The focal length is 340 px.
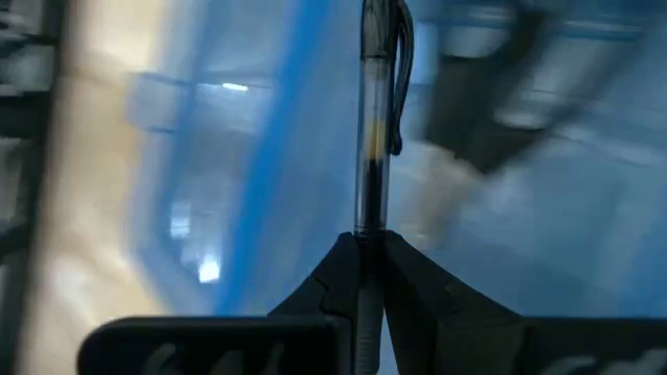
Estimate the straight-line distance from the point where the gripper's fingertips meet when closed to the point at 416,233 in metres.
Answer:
0.04

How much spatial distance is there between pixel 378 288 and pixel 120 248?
274 mm

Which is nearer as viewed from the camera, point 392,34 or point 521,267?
point 392,34

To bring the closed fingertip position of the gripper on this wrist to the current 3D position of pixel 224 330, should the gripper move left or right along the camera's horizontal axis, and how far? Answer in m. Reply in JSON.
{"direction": "left", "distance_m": 0.022}

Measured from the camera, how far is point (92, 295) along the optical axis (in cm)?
31.2

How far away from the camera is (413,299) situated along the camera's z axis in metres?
0.07

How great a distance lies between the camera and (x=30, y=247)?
0.39 m

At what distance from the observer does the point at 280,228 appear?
184 mm

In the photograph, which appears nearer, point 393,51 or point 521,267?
point 393,51

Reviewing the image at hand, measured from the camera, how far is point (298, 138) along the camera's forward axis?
179 millimetres

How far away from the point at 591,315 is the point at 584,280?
1.1 centimetres

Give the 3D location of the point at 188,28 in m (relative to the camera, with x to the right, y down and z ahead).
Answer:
(-0.102, -0.112, 0.234)

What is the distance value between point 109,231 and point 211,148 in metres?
0.15

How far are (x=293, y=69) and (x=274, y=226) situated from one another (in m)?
0.09

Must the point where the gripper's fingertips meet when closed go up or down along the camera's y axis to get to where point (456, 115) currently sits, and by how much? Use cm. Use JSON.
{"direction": "up", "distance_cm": 4.8}

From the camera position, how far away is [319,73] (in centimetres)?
17.1

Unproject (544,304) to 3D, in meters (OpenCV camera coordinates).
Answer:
(0.072, 0.040, 0.115)

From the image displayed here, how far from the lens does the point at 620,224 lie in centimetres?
10.4

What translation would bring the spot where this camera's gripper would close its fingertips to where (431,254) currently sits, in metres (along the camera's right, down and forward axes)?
(0.029, 0.008, 0.028)

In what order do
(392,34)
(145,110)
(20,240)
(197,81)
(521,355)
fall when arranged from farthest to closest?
(20,240), (145,110), (197,81), (392,34), (521,355)

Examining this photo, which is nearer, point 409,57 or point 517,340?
point 517,340

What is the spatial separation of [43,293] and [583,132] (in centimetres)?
51.0

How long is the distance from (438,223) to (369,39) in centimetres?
7.8

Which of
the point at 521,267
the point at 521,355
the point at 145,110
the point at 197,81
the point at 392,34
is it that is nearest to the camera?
the point at 521,355

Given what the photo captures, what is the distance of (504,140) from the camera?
0.12m

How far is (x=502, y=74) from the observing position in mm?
122

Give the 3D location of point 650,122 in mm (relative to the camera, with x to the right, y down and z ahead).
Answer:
(95, -20, 100)
